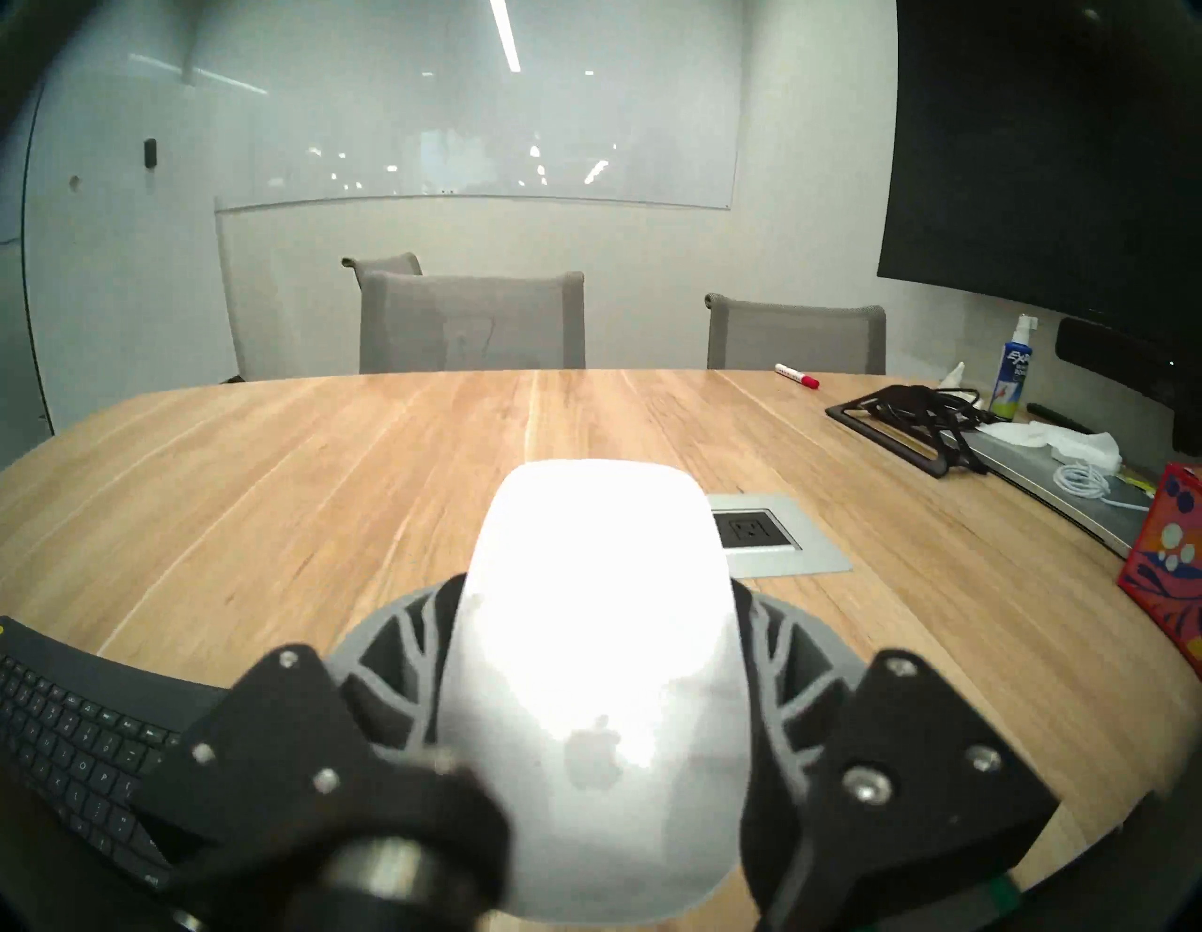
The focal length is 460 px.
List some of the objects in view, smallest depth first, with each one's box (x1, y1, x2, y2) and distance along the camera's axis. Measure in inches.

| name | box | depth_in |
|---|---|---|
| black cable | [863, 385, 993, 474] | 20.7 |
| blue spray bottle | [989, 315, 1038, 421] | 25.4 |
| gray mesh chair | [360, 272, 585, 373] | 35.5 |
| gray mesh chair | [705, 293, 886, 374] | 38.1 |
| gray mesh chair | [341, 252, 422, 289] | 68.4 |
| glass whiteboard | [129, 0, 744, 210] | 82.1 |

